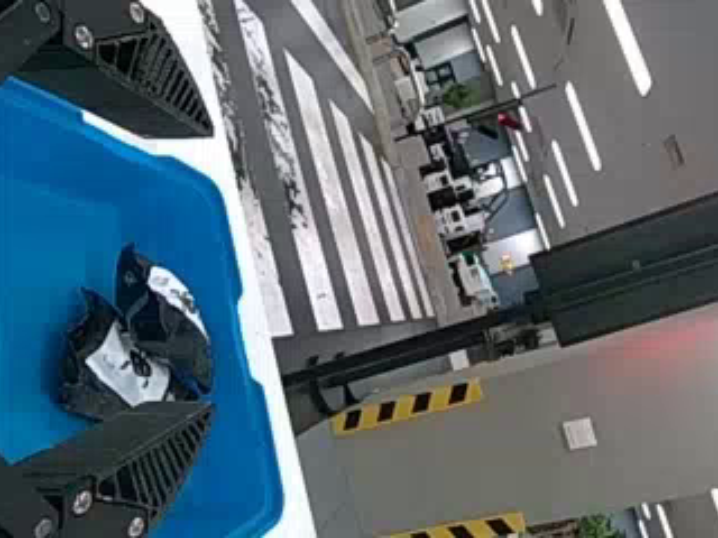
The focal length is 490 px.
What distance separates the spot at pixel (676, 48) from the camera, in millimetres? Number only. 3387
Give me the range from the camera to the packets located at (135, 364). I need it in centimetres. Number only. 36.4
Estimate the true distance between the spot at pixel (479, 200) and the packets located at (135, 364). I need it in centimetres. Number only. 834.6
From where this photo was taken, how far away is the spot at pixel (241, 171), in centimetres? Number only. 248.7
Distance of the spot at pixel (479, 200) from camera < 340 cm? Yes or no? no
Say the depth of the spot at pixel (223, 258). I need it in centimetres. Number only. 47.4
